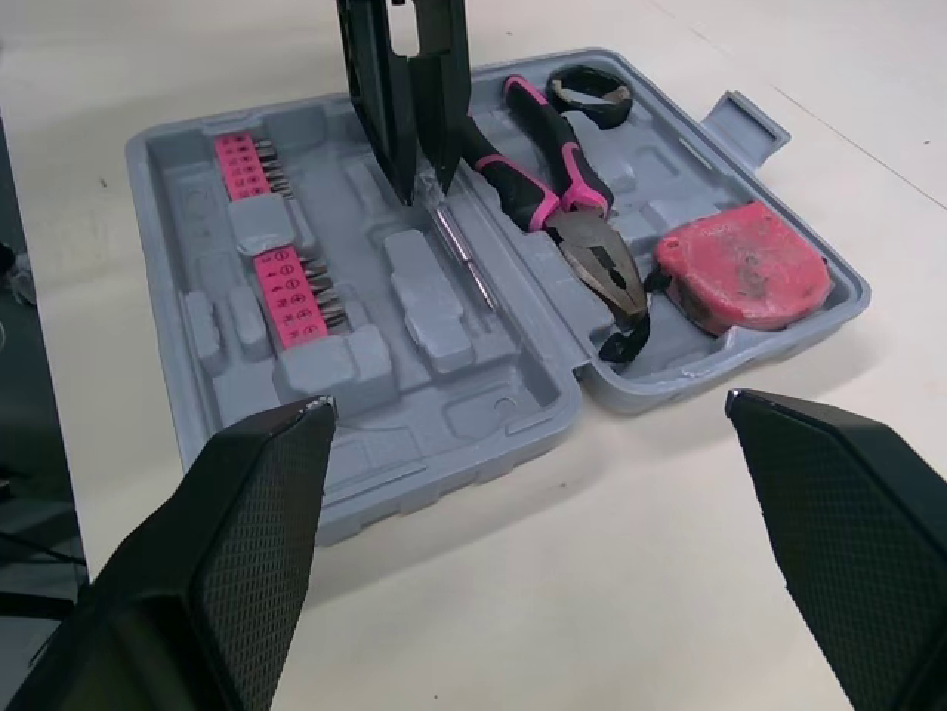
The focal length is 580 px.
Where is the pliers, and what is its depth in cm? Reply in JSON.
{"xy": [573, 211], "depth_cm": 24.2}
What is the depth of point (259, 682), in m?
0.07
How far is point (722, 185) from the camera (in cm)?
25.8
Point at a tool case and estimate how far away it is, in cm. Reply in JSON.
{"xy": [452, 388], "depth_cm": 19.3}
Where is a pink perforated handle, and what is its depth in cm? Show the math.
Location: (293, 311)
Endpoints: (267, 305), (309, 288)
Span in pixels = sqrt((309 - 267)^2 + (305 - 288)^2) = 45 px
Actual span: about 1.6 cm
Distance from the camera = focal length * actual span / span in pixels = 580 * 1.6 / 45 = 20.6 cm
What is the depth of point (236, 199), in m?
0.23
